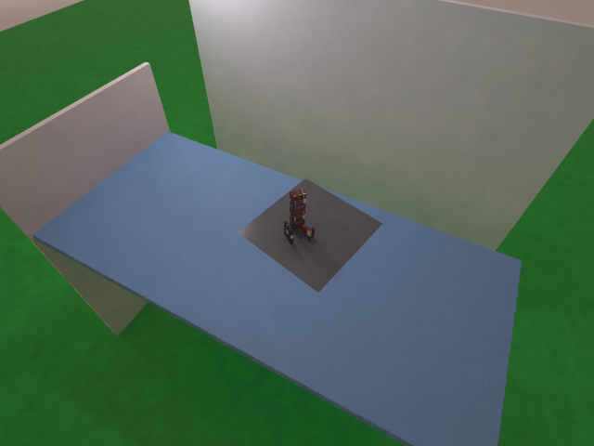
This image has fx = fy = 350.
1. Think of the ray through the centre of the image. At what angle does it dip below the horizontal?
around 49°
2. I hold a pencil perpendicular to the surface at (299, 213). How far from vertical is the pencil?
around 90°
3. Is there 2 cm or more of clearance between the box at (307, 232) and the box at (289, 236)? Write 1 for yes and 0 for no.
1
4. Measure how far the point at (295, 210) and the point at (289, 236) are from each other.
around 8 cm
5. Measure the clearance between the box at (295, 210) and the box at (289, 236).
around 2 cm
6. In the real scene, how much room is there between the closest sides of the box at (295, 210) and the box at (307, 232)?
around 2 cm
